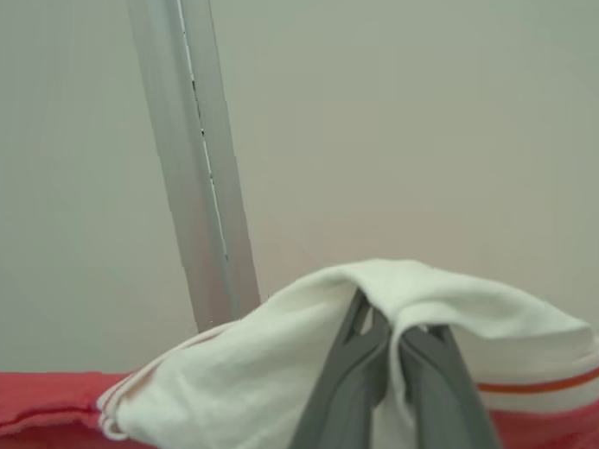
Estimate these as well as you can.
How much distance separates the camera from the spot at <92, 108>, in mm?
The depth is 459 millimetres.
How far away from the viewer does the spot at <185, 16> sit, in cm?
I'd estimate 39.3 centimetres.
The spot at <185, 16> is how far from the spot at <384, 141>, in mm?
Just about 203 millimetres.
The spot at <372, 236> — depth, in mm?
Looks like 364 millimetres.
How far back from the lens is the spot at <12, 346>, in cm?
Its depth is about 57.9 centimetres.
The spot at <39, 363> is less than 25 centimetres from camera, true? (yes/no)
no
